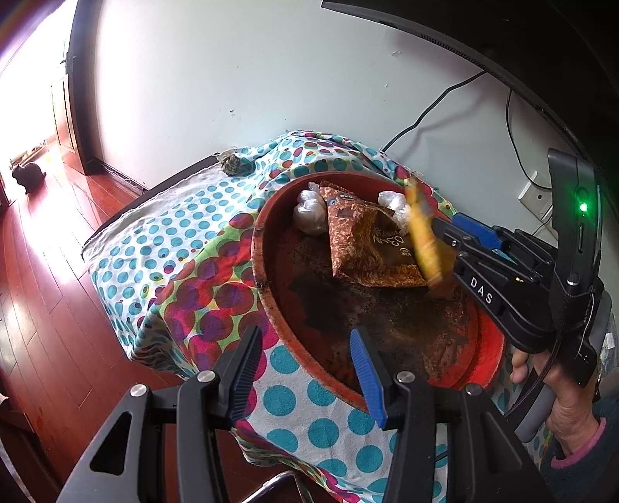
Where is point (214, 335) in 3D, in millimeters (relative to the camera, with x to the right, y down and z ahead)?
(-74, 55, 179)

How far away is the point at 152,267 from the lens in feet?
1.167

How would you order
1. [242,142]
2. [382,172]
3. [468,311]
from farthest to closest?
[242,142]
[382,172]
[468,311]

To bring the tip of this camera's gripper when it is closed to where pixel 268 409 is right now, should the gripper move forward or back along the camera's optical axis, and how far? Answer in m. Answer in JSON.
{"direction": "forward", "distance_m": 0.022}

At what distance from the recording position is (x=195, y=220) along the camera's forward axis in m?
0.450

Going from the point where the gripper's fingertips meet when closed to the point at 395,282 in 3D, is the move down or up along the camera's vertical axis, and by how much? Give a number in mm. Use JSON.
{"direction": "up", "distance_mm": 20}

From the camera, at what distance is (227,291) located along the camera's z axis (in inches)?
8.13

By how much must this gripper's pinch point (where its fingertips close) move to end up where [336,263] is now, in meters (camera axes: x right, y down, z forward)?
(0.026, -0.038, 0.068)

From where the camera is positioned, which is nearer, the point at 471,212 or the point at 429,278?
the point at 429,278

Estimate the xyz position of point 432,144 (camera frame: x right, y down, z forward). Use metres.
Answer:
(0.260, -0.253, 0.389)

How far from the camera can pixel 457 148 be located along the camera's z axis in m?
0.366

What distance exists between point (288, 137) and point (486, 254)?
1.439ft

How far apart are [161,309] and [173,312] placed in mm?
14

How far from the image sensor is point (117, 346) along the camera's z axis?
0.602 m

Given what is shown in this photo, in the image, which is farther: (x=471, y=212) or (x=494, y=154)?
(x=471, y=212)

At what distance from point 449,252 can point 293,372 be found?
0.197 metres

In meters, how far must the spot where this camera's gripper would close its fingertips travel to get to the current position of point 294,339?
0.026

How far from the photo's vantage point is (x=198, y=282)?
20.4cm

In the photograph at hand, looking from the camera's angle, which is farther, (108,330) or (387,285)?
(108,330)

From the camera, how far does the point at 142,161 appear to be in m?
0.862

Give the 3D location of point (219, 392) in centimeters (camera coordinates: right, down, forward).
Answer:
(-3.0, 4.3, 7.0)

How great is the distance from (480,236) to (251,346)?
206 millimetres

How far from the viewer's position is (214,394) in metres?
0.069

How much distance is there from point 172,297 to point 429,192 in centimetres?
43.8

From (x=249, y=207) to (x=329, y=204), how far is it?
4.03 inches

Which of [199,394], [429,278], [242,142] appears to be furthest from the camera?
[242,142]

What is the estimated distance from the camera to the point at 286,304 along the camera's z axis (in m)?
0.212
